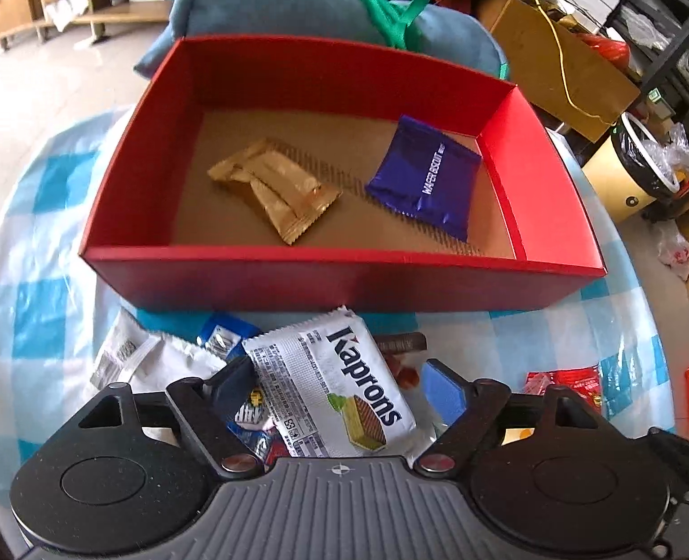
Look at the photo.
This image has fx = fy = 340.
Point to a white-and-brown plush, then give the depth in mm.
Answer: I don't see a white-and-brown plush.
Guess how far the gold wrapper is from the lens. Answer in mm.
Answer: 201 millimeters
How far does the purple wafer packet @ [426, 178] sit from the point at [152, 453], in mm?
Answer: 224 millimeters
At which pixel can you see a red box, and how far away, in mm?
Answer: [341, 279], 150 millimeters
